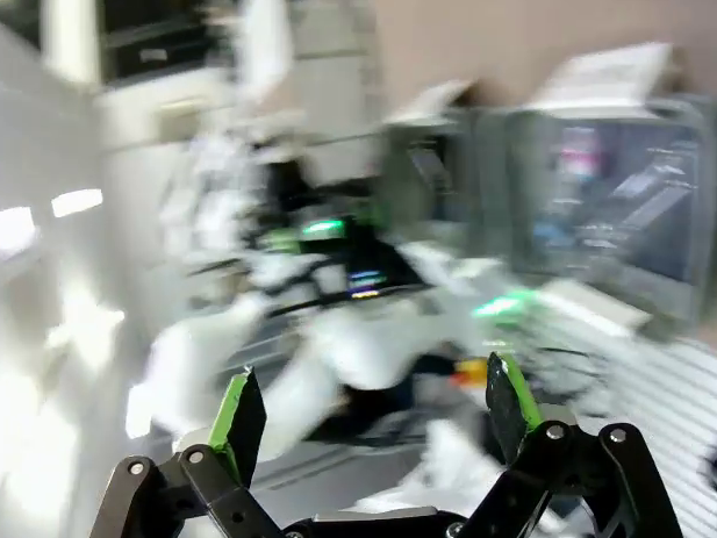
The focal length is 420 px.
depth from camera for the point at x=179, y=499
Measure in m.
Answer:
0.092 m
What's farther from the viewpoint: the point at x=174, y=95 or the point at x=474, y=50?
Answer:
the point at x=174, y=95
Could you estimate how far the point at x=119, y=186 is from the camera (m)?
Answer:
3.773 m
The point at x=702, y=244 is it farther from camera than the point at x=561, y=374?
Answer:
no
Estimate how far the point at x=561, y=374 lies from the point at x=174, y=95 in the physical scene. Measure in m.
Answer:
4.230 m
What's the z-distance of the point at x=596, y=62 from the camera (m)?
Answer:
0.349 m
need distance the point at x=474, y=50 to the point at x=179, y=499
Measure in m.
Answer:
0.665 m
